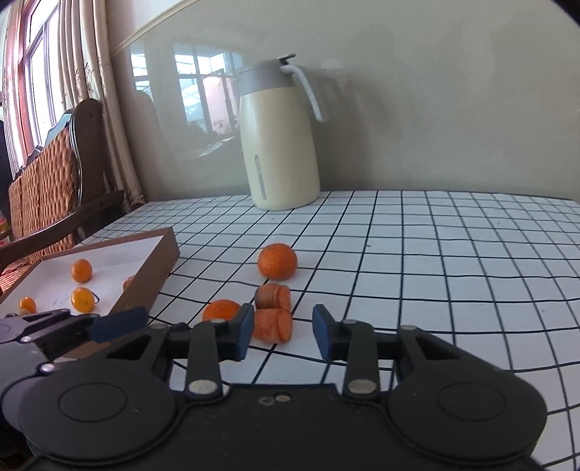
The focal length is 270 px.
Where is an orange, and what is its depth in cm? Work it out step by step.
Location: (276, 260)
Opposite edges: (257, 261), (297, 261)
Apparent span = 297 - 257 = 40 px
Real span ~ 4.1 cm
Distance = focal length * real span / apparent span = 270 * 4.1 / 40 = 27.7 cm
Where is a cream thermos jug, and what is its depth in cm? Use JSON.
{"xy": [274, 125], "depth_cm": 41.6}
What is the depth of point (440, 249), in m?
0.283
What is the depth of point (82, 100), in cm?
62.6
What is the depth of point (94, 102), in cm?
61.2
